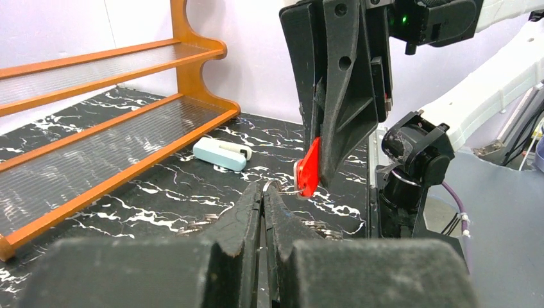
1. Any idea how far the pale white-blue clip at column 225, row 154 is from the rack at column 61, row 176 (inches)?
10.6 inches
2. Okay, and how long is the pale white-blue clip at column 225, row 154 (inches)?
4.2 inches
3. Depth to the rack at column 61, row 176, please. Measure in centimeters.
44.8 centimeters
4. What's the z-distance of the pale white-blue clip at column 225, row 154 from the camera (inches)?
19.9 inches
